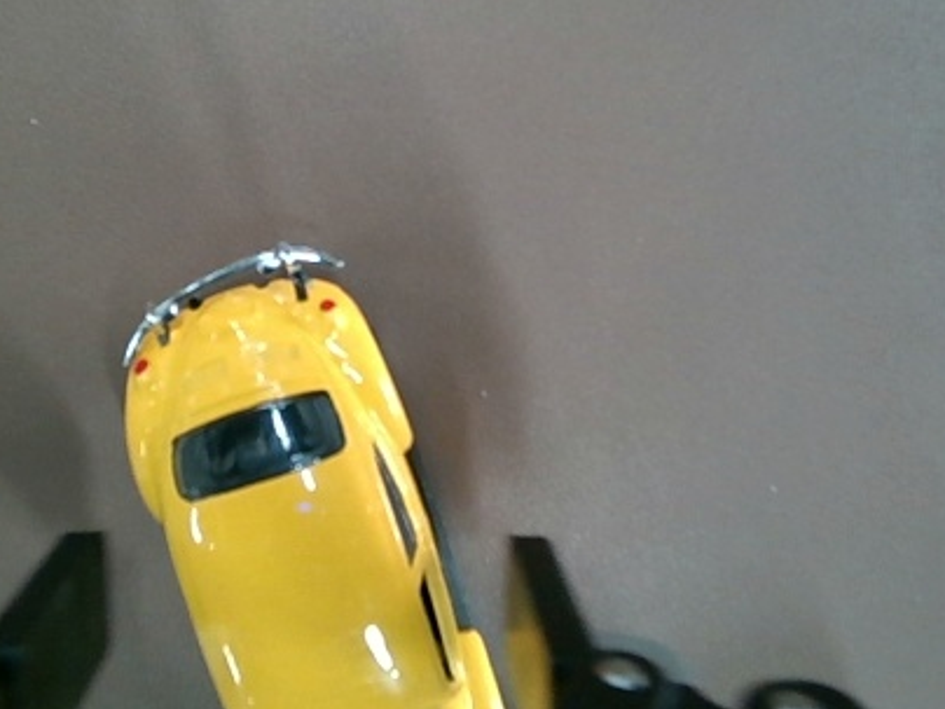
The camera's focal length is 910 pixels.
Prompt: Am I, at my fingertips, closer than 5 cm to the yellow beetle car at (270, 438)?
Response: Yes

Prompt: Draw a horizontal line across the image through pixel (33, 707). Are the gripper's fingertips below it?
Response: No

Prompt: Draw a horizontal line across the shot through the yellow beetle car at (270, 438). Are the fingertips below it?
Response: Yes

